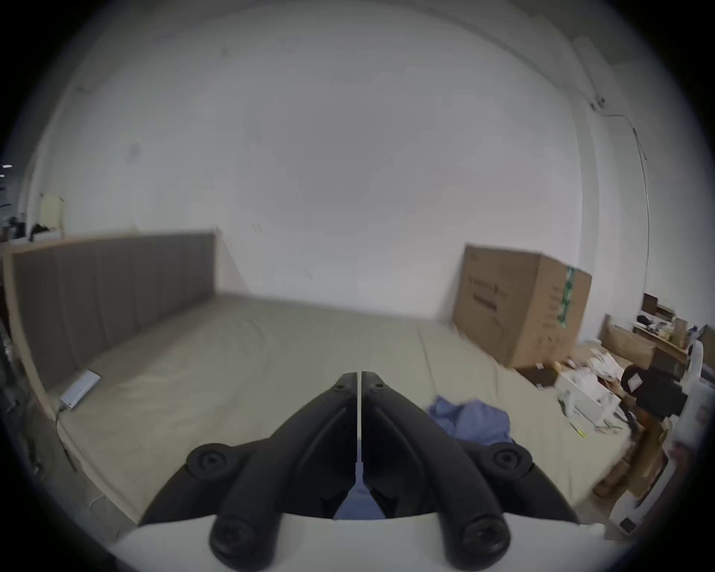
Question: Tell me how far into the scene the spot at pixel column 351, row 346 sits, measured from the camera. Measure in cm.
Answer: I'd say 81.7 cm.

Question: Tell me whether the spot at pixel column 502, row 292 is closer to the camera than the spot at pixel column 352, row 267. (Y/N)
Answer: Y.

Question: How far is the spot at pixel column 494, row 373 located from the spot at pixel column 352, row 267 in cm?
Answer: It comes to 89.6 cm.

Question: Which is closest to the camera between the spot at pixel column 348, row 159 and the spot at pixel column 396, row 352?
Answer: Going with the spot at pixel column 396, row 352.

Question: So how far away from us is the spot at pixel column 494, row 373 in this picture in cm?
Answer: Around 67.8 cm.

